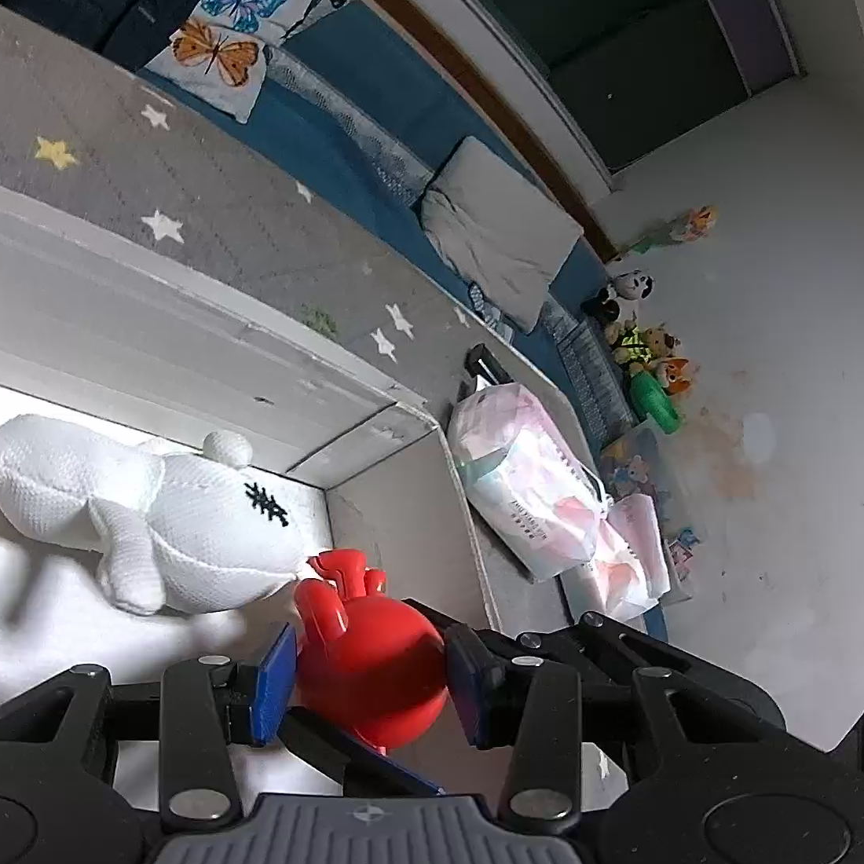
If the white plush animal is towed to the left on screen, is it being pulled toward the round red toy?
no
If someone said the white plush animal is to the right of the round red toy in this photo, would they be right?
no
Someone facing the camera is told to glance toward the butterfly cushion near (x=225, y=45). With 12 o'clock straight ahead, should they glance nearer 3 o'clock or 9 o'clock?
3 o'clock
